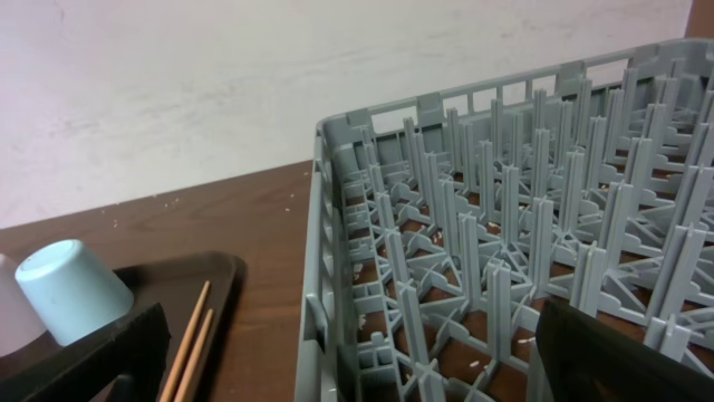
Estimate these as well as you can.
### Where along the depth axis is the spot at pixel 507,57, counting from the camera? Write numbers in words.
twenty-one inches

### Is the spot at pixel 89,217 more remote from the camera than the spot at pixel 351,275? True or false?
true

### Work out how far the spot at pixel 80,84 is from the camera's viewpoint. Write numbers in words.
twenty-one inches

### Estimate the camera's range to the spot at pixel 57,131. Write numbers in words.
twenty-two inches

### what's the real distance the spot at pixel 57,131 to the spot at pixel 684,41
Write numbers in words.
thirty-five inches

